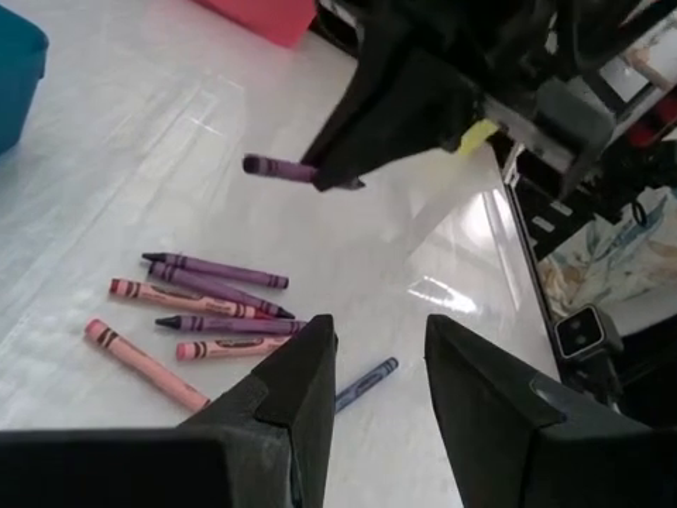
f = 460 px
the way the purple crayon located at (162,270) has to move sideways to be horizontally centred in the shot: right.
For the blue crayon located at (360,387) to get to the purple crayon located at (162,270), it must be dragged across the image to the left.
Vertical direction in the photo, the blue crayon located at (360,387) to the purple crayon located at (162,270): up.
